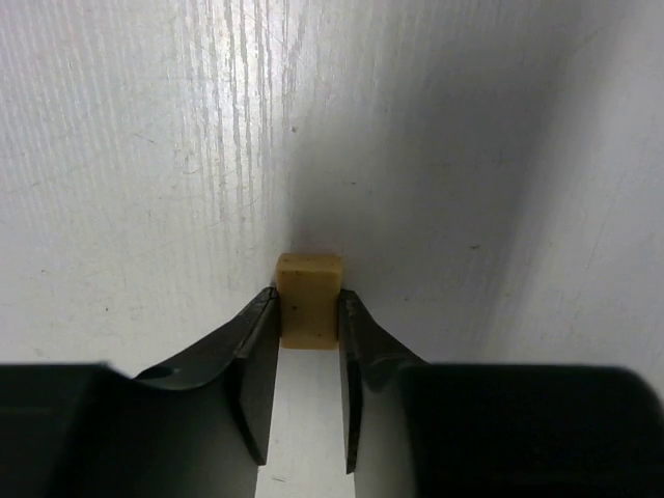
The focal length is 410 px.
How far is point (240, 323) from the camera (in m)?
0.11
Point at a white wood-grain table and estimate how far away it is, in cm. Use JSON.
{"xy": [157, 156], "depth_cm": 13.2}
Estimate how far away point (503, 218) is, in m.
0.13
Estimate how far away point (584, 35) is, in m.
0.11
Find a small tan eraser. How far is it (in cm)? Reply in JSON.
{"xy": [309, 272], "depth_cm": 13.4}
